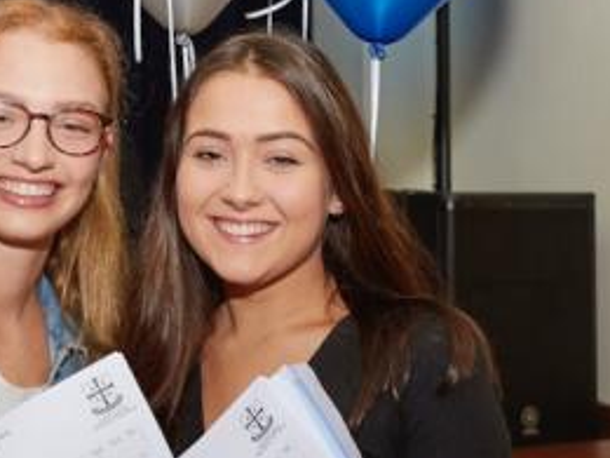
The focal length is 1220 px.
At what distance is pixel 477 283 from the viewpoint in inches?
116

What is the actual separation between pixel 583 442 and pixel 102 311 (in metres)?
2.06

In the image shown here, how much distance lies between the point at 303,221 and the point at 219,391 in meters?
0.17

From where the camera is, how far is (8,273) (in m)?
1.03

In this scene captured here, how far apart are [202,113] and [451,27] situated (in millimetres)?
2898

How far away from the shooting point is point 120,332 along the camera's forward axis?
1.14 m

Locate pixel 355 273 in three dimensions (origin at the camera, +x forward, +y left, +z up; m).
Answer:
(1.13, -0.04, -0.04)

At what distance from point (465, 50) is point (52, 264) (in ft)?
9.34

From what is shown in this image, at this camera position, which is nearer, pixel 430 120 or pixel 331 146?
pixel 331 146

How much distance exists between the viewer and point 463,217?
2.88 meters

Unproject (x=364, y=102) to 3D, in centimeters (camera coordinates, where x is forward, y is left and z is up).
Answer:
(400, -19, 41)

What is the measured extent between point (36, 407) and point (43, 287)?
0.27 m

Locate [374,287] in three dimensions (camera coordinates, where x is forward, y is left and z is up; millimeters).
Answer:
(1117, -61, -53)

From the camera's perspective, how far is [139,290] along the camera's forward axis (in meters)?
1.16

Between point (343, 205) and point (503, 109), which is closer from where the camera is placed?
point (343, 205)

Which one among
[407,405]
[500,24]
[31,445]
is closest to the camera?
[31,445]

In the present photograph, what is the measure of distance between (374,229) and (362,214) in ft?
0.07

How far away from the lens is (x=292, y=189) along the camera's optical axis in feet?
3.43

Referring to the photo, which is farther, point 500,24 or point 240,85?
point 500,24

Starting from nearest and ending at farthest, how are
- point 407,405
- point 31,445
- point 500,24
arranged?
1. point 31,445
2. point 407,405
3. point 500,24

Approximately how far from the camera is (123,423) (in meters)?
0.87

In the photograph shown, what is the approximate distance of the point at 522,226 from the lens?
302 cm

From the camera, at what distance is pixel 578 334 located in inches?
123
